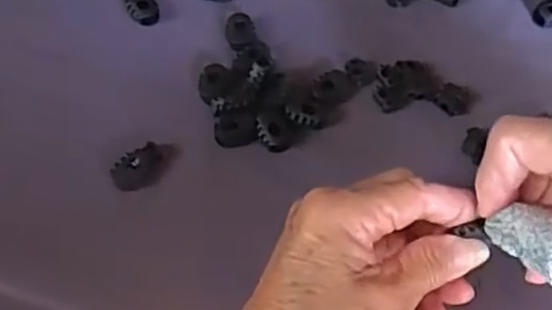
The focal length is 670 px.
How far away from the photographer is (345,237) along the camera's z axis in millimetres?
267

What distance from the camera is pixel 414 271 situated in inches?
10.84

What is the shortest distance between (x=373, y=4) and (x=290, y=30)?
54 mm

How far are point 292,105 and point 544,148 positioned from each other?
0.14 meters

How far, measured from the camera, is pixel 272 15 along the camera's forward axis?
399 millimetres

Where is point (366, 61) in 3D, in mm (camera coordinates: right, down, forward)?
(51, -53, 380)

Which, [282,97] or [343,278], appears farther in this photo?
[282,97]

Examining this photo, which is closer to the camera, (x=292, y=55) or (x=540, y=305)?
(x=540, y=305)

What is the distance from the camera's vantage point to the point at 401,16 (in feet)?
1.31

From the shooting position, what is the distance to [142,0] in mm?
394

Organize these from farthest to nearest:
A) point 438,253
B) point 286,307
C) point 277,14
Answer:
1. point 277,14
2. point 438,253
3. point 286,307

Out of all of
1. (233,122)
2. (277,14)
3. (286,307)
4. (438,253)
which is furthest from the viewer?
(277,14)

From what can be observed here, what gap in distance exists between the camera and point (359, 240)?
27.0 cm

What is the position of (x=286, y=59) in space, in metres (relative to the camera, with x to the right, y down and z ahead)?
(0.006, -0.055, 0.385)

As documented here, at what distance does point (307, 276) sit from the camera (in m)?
0.26

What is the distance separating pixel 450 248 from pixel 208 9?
204mm

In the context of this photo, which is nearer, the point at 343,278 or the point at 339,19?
the point at 343,278

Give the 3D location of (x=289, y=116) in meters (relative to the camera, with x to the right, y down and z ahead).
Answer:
(0.007, -0.021, 0.359)

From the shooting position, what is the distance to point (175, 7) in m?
0.40

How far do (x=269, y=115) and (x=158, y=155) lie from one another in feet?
0.20

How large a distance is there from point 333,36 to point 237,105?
0.263 ft

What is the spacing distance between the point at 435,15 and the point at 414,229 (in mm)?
153

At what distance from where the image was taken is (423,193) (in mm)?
285
